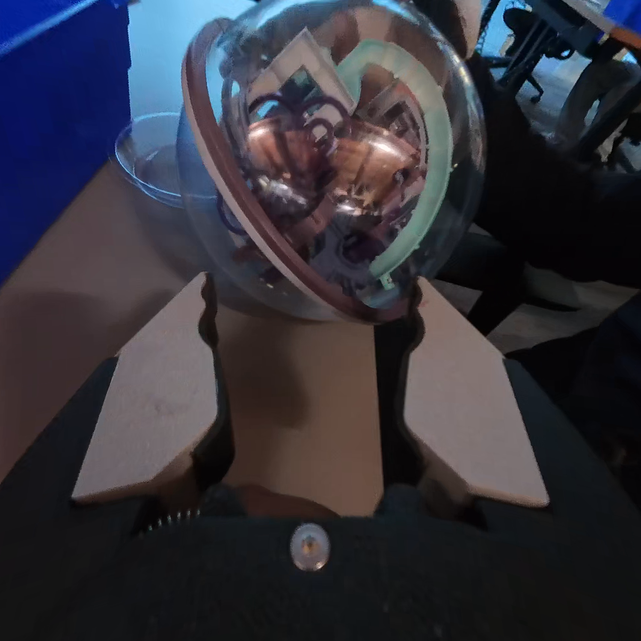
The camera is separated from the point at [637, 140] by 212.9 centimeters.
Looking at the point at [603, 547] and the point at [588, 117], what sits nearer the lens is the point at [603, 547].
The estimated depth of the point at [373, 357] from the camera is 23.1 centimeters.
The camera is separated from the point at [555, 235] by 36.3 centimeters.
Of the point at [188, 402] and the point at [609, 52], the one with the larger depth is the point at [609, 52].
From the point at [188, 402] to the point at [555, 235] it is 41.1 centimeters.
